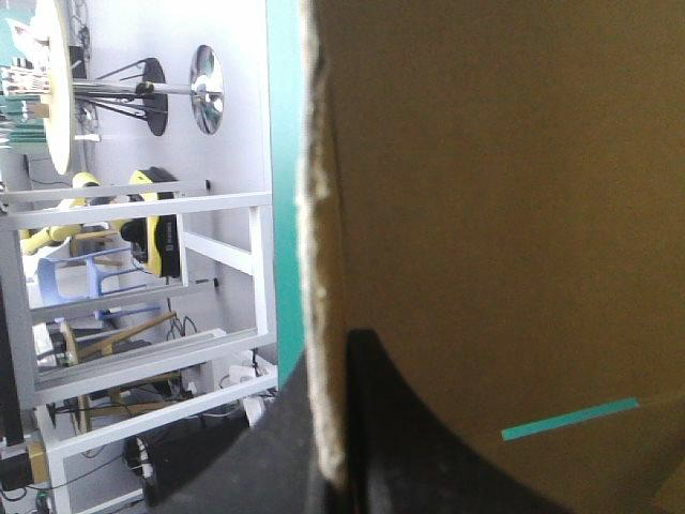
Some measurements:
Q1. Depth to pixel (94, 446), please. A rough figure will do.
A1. That's 75 in.

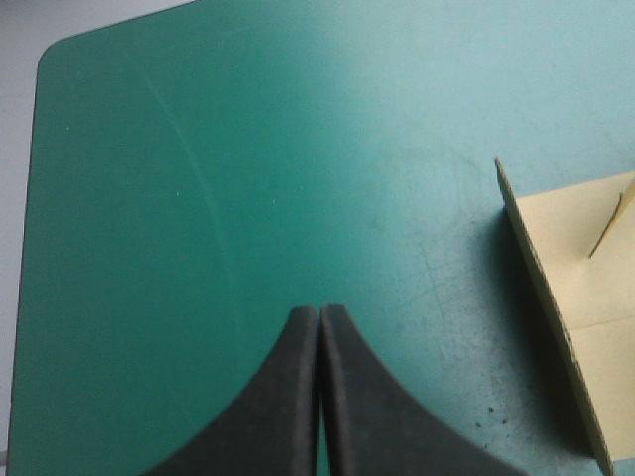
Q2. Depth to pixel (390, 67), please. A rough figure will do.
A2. That's 17 in.

